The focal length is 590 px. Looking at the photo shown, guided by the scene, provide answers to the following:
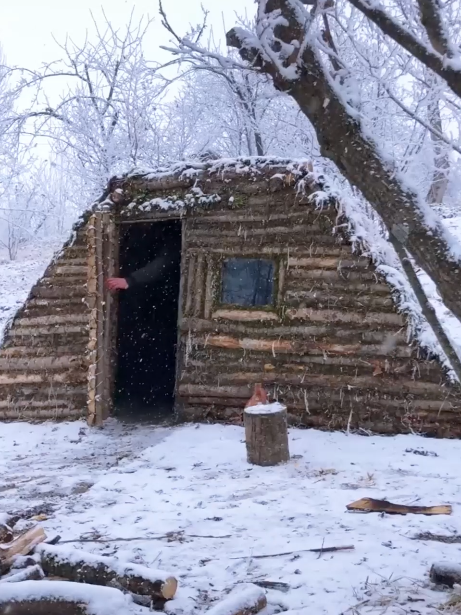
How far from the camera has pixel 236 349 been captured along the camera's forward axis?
302 inches

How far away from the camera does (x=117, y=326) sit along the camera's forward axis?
8.40m

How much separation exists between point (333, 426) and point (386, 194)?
16.2 feet

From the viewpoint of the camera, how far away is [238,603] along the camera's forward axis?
287 cm

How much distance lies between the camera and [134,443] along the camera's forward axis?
278 inches

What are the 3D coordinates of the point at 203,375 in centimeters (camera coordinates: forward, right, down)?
(772, -36, 89)

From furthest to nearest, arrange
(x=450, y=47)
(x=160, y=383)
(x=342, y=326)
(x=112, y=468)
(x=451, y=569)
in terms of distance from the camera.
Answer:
(x=160, y=383) > (x=342, y=326) > (x=112, y=468) > (x=451, y=569) > (x=450, y=47)

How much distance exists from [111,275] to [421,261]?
5.92m

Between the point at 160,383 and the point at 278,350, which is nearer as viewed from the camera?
the point at 278,350

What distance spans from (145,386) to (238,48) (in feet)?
26.1

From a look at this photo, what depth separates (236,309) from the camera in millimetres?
7715

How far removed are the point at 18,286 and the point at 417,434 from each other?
17.6 m

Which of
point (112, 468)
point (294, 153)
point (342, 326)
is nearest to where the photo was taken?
point (112, 468)

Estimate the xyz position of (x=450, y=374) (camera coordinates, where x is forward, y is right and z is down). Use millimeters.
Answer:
(6755, 2502, 767)

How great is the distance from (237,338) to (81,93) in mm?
12717

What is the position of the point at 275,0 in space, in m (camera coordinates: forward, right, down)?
(2.80, 0.21, -1.45)

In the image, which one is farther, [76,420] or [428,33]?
[76,420]

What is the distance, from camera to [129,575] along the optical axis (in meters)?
3.05

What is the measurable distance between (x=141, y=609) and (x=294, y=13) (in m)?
3.01

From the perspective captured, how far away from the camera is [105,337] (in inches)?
312

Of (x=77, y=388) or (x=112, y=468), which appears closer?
(x=112, y=468)

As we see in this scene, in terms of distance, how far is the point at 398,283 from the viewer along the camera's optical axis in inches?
283

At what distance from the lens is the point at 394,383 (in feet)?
22.9
